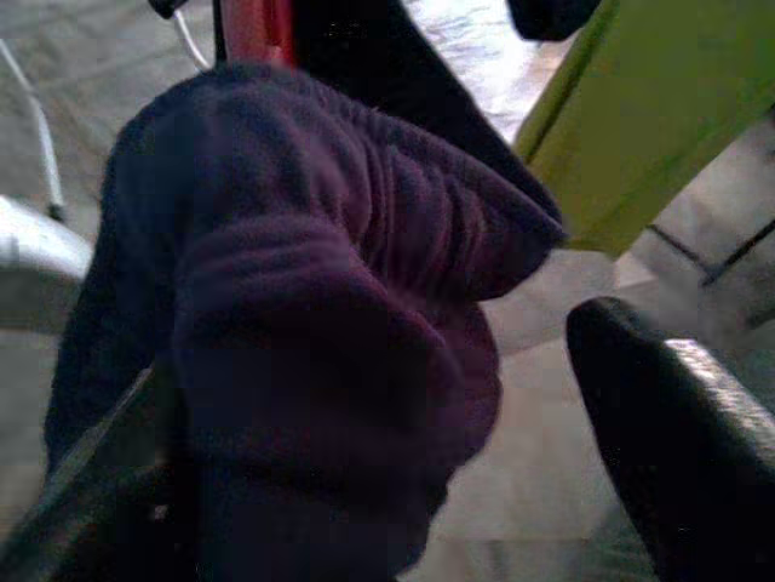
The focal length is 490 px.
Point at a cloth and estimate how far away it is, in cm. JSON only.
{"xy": [299, 247], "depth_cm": 6.6}
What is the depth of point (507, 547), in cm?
74.8
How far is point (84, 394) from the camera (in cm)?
10.0
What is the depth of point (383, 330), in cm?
7.0
